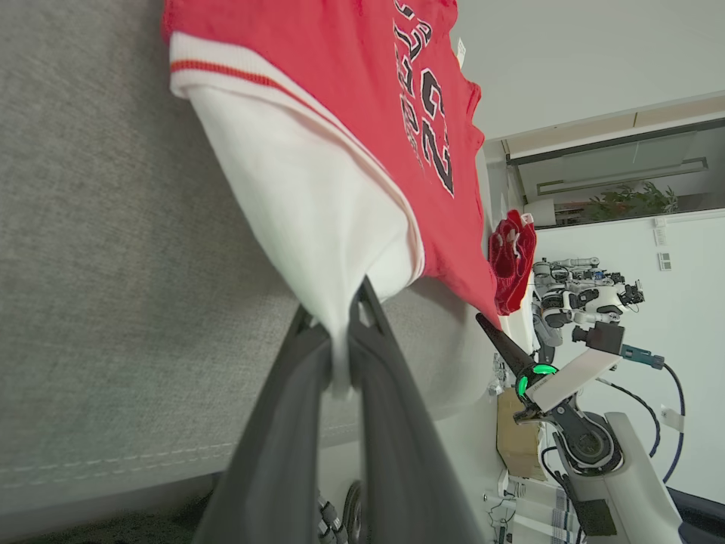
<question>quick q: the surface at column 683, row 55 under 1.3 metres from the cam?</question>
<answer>yes</answer>
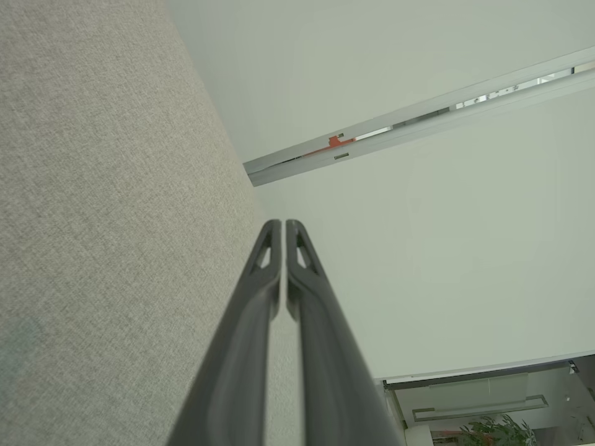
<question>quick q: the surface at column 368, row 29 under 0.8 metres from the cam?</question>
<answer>yes</answer>
